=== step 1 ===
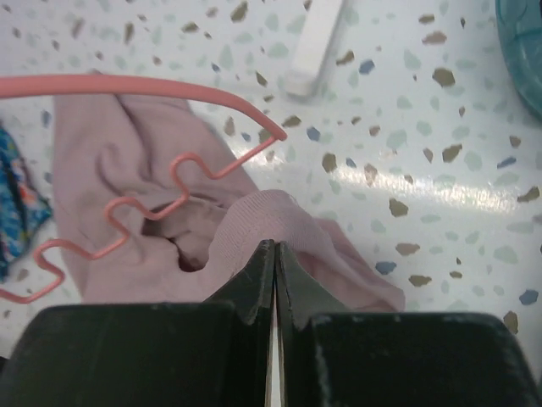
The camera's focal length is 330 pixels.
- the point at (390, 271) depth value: 31 cm.
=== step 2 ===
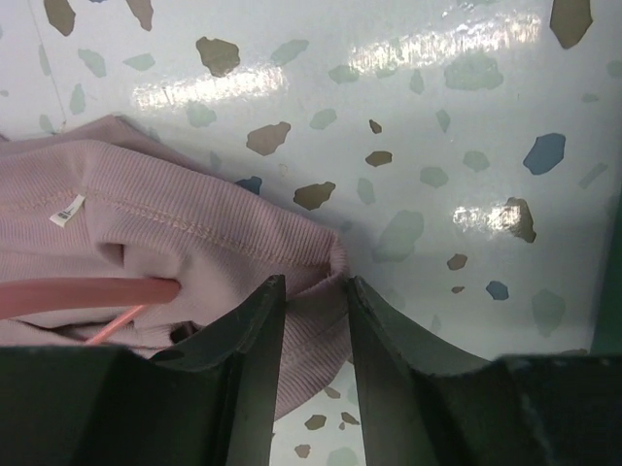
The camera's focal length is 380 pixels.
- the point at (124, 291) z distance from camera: 13 cm.
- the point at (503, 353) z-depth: 17 cm.
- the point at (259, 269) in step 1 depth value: 10 cm.
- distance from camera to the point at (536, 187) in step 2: 14 cm.
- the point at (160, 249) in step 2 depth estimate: 14 cm.
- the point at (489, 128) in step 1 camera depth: 29 cm.
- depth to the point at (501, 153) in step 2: 14 cm.
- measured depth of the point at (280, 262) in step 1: 11 cm.
